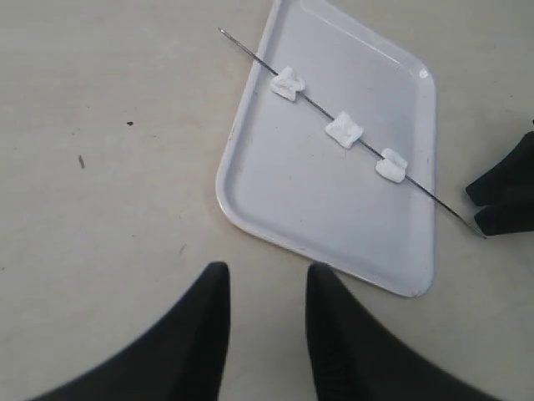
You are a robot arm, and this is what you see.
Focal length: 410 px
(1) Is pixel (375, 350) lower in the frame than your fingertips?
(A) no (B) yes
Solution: (B)
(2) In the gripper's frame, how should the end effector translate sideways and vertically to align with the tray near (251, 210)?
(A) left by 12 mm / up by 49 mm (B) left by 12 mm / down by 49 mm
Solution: (B)
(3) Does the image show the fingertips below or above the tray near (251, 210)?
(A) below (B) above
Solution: (A)
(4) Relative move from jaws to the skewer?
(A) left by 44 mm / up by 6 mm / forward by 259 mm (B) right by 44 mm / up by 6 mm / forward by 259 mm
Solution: (B)
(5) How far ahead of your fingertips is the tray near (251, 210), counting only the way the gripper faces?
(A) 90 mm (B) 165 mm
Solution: (B)
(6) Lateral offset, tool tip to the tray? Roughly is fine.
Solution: left by 12 mm
